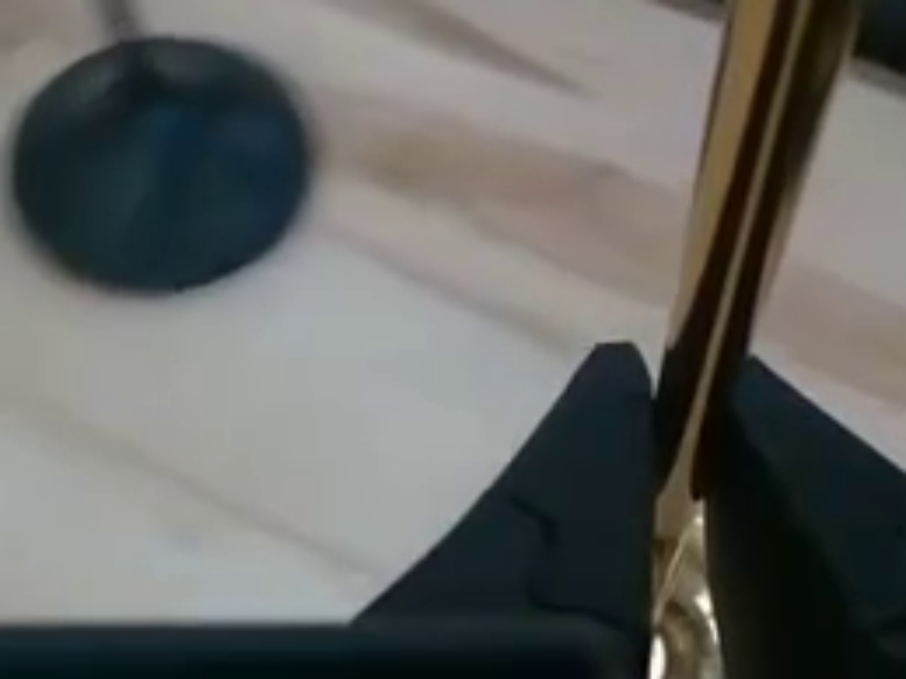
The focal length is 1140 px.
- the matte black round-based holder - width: 6.6 centimetres
